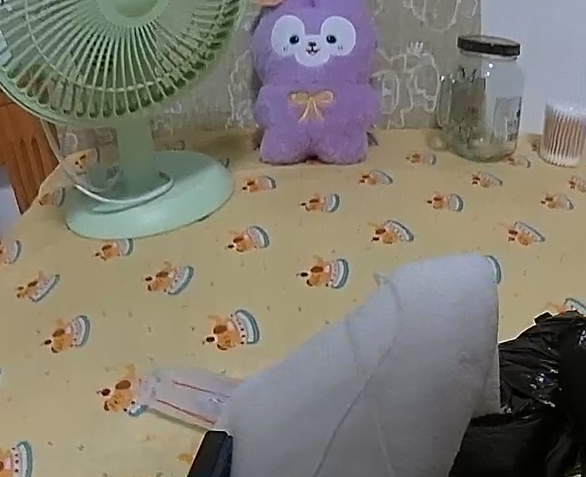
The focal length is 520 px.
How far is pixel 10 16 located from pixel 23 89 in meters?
0.056

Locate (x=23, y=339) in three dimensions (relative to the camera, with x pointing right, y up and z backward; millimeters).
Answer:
(-195, -66, -330)

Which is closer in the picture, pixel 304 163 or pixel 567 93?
pixel 304 163

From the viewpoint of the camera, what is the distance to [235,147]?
2.034 ft

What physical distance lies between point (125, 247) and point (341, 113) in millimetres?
263

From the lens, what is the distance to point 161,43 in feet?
1.173

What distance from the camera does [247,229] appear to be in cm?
44.6

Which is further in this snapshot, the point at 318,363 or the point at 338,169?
the point at 338,169

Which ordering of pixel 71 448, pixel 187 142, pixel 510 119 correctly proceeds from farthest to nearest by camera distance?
1. pixel 187 142
2. pixel 510 119
3. pixel 71 448

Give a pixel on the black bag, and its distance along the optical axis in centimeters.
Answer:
[530, 440], 11.1 centimeters

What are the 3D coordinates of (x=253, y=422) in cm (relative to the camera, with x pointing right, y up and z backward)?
(-0.8, -3.7, -9.9)

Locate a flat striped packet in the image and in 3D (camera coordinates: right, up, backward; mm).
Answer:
(187, 394), at (-61, -87, -278)

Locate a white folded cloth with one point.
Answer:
[362, 432]

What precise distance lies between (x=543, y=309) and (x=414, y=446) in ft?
0.946

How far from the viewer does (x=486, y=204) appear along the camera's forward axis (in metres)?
0.474

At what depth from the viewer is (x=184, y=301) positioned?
36.0cm

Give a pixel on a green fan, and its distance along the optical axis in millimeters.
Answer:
[111,4], 313 millimeters

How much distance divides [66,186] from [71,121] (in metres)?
0.235

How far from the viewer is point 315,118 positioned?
1.777 ft

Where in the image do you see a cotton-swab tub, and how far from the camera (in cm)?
(565,134), 55.4 cm

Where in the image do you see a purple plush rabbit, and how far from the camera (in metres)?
(312, 71), 0.530 metres

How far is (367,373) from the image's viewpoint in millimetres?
94

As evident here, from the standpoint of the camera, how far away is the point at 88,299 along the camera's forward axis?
36.8 cm
